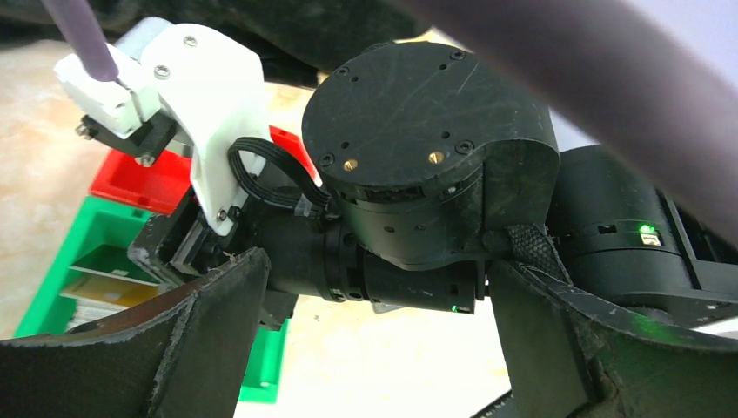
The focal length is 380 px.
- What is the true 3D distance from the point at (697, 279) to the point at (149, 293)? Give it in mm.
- 306mm.
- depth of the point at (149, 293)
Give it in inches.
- 10.4in.
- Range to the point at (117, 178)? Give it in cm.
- 27.9cm.
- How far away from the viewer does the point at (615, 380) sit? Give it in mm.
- 69mm.
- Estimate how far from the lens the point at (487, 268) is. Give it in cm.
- 14.7cm.
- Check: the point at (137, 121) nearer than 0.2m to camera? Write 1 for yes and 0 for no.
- 1
